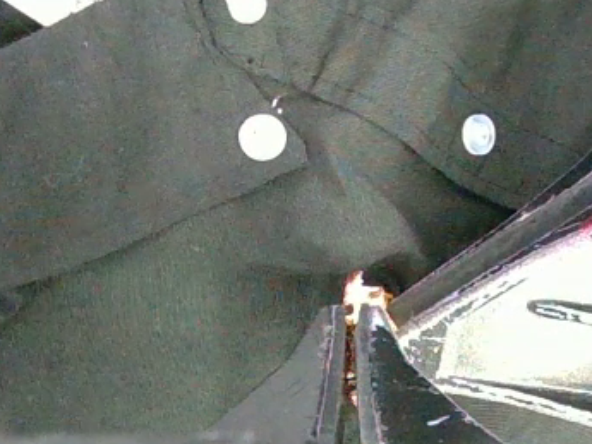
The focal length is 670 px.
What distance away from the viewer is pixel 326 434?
0.080m

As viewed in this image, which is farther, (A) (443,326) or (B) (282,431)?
(A) (443,326)

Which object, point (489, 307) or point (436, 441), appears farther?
point (489, 307)

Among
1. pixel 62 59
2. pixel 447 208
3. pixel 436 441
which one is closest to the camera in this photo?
pixel 436 441

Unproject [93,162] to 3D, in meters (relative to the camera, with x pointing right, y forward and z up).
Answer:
(-0.044, 0.151, 0.013)

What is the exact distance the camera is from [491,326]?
0.148m

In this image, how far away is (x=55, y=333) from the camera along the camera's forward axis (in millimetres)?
159

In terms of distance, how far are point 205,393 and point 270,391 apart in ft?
0.238

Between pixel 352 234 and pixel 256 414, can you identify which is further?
pixel 352 234

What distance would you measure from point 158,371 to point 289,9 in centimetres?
9.6

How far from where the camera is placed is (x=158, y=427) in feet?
0.533

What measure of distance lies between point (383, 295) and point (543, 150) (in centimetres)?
6.9

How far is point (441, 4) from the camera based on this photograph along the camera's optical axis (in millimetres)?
175

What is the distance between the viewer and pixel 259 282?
16.4 cm

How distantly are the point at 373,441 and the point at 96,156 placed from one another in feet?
0.328

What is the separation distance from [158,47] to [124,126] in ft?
0.064

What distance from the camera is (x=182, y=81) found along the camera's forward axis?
16.1cm

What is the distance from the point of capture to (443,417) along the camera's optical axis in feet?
0.274

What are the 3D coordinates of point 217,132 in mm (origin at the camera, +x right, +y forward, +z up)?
(-19, 167, 22)

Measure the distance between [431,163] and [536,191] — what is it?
0.118 feet

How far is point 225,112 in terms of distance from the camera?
0.552ft

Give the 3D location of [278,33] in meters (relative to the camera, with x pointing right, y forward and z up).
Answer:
(-0.004, 0.173, 0.048)

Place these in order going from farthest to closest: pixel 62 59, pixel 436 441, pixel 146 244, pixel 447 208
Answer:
pixel 447 208, pixel 146 244, pixel 62 59, pixel 436 441
